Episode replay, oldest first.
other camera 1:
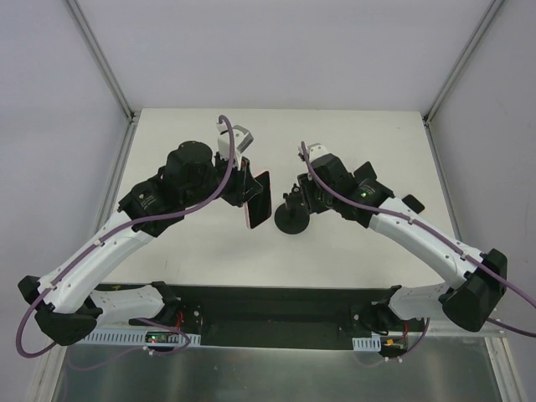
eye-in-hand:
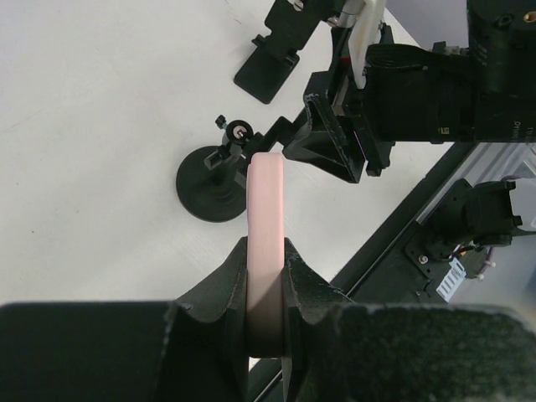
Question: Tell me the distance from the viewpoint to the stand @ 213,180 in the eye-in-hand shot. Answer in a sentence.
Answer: In camera coordinates, the stand @ 213,180 in the eye-in-hand shot has a depth of 45.5 cm.

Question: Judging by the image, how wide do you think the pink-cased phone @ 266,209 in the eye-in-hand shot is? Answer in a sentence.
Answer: Side to side, the width of the pink-cased phone @ 266,209 in the eye-in-hand shot is about 1.2 cm.

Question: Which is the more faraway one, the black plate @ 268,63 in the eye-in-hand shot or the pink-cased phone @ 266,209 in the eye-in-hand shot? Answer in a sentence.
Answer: Of the two, the black plate @ 268,63 in the eye-in-hand shot and the pink-cased phone @ 266,209 in the eye-in-hand shot, the farther is the black plate.

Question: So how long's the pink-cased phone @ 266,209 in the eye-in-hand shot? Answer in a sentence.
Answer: The overall length of the pink-cased phone @ 266,209 in the eye-in-hand shot works out to 7.0 cm.

